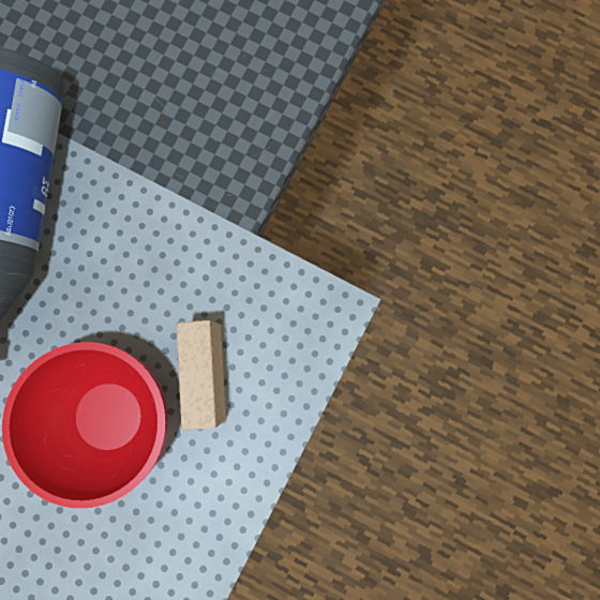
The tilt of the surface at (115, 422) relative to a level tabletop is 0 deg.
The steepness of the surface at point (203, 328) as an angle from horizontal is 1 deg.
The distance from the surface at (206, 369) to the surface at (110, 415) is 9.9 centimeters.
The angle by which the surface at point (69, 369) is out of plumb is 29 deg.
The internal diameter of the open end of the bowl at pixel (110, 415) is 9.7 centimeters.
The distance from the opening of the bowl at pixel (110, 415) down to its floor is 4.9 centimeters.
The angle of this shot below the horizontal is 84 deg.
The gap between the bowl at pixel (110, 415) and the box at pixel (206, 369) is 1.1 centimeters.
